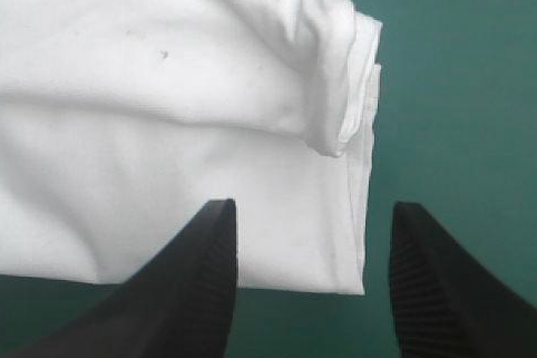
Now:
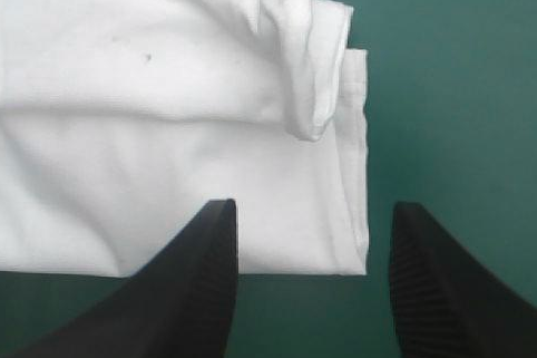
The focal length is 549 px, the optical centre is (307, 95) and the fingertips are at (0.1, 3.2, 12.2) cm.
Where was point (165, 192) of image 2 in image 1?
[165, 197]
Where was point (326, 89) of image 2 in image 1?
[352, 104]
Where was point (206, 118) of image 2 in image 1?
[219, 124]
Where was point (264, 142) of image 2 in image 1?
[274, 152]
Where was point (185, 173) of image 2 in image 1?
[189, 179]
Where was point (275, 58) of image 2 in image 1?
[304, 68]
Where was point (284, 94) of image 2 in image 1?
[310, 106]
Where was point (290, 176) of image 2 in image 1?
[297, 189]
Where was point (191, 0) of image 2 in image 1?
out of view
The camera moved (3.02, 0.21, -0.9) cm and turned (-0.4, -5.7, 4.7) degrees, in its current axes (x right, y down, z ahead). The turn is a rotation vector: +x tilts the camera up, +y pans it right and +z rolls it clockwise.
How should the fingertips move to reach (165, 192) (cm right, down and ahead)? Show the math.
Same point in image 1: (165, 197)
Lens distortion: small
With the camera's turn undone = (165, 197) rotated by (0.4, 5.7, -4.7) degrees = (230, 200)
Parallax in x = 230 - 165 = 65 px
Pixels from centre = 230 - 307 = -77 px
Depth = (focal length × move right - pixels from centre × move ahead) / parallax = (549 × 3.02 - (-77) × (-0.9)) / 65 = (1657.98 - 69.3) / 65 = 1588.68 / 65 = 24.4 cm
Right of the camera = (x - centre x) × depth / focal length = (165 - 307) × 24.4 / 549 = -6.3 cm
Down from the camera = (y - centre y) × depth / focal length = (192 - 95) × 24.4 / 549 = 4.3 cm
From the fingertips = (right, down, depth) - fingertips = (-6.3, 4.3, 24.4) - (0.1, 3.2, 12.2) = (-6.4, 1.1, 12.2) cm
Between the fingers? no
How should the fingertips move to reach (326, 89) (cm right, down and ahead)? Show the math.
Same point in image 1: (352, 104)
Lens distortion: small
With the camera's turn undone = (352, 104) rotated by (0.4, 5.7, -4.7) degrees = (408, 94)
Parallax in x = 408 - 326 = 82 px
Pixels from centre = 408 - 307 = 101 px
Depth = (focal length × move right - pixels from centre × move ahead) / parallax = (549 × 3.02 - 101 × (-0.9)) / 82 = (1657.98 - (-90.9)) / 82 = 1748.88 / 82 = 21.3 cm
Right of the camera = (x - centre x) × depth / focal length = (326 - 307) × 21.3 / 549 = 0.7 cm
Down from the camera = (y - centre y) × depth / focal length = (89 - 95) × 21.3 / 549 = -0.2 cm
From the fingertips = (right, down, depth) - fingertips = (0.7, -0.2, 21.3) - (0.1, 3.2, 12.2) = (0.6, -3.4, 9.1) cm
Between the fingers? no
